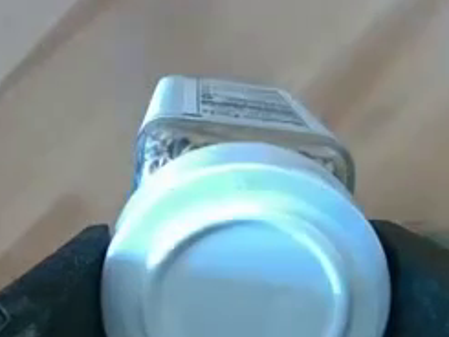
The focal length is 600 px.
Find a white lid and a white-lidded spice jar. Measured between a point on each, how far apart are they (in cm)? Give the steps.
White lid: pixel (120, 304), depth ≈ 8.8 cm
White-lidded spice jar: pixel (250, 295), depth ≈ 8.6 cm
Offset across the image ≈ 1.9 cm
Depth offset = 8.8 - 8.6 = 0.2 cm
Distance = √(offset across the image² + depth offset²) = √(1.9² + 0.2²) = 1.9 cm
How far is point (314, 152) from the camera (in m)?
0.106
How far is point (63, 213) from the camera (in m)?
0.245
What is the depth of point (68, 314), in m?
0.074
